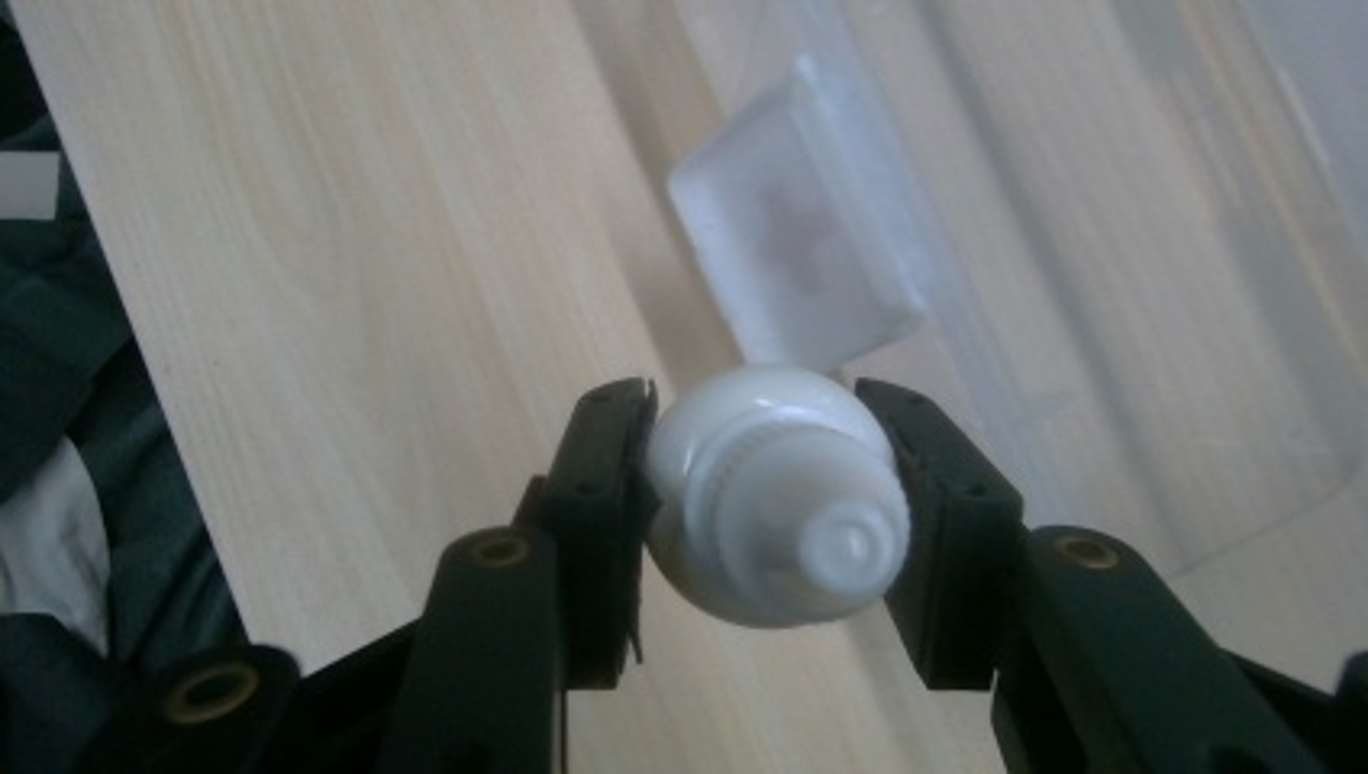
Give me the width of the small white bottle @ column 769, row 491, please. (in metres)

About 0.028 metres

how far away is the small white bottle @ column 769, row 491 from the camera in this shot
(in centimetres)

About 7.2 centimetres

